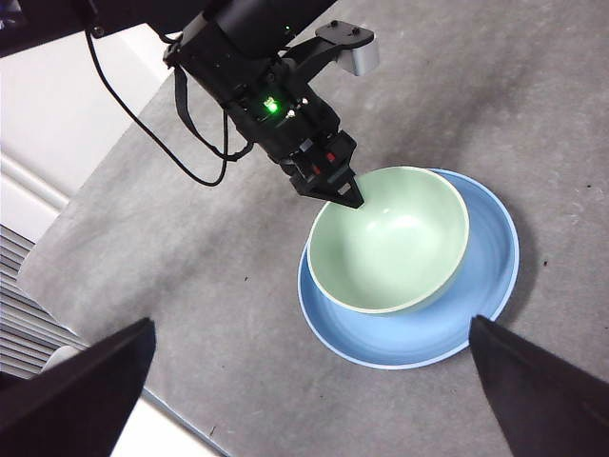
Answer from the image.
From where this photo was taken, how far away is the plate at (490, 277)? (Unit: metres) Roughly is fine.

About 0.36 metres from the camera.

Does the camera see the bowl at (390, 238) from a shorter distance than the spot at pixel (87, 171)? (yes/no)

yes

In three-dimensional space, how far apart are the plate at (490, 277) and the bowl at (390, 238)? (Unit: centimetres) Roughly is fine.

Roughly 9 centimetres.

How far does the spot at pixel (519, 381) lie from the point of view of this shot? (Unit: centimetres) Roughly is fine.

10 centimetres.

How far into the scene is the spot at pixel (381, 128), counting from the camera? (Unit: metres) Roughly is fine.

I'd say 0.51 metres.

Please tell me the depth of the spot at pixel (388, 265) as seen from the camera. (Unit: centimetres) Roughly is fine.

39 centimetres from the camera.

